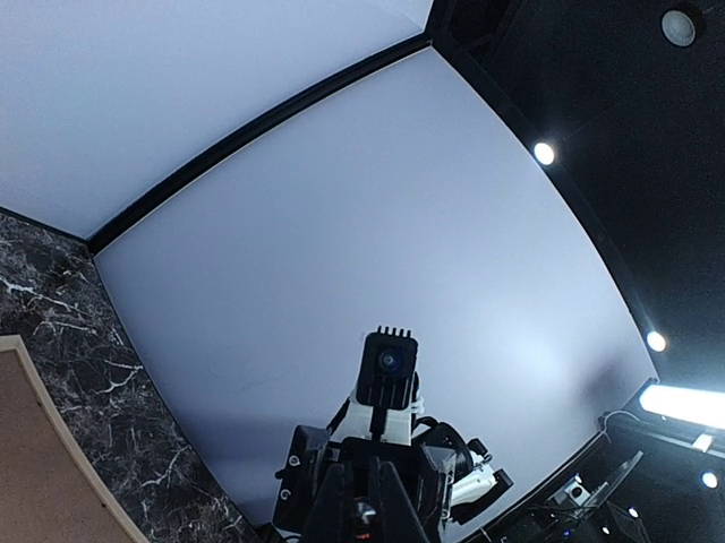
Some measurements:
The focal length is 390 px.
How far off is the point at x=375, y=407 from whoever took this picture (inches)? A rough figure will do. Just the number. 10
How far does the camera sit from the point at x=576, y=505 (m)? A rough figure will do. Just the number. 0.63
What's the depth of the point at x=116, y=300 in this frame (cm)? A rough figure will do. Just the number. 76
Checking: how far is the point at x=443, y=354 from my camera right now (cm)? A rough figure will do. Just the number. 74
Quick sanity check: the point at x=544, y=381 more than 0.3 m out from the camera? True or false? True
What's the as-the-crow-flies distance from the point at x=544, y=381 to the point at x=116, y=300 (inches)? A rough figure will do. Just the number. 37
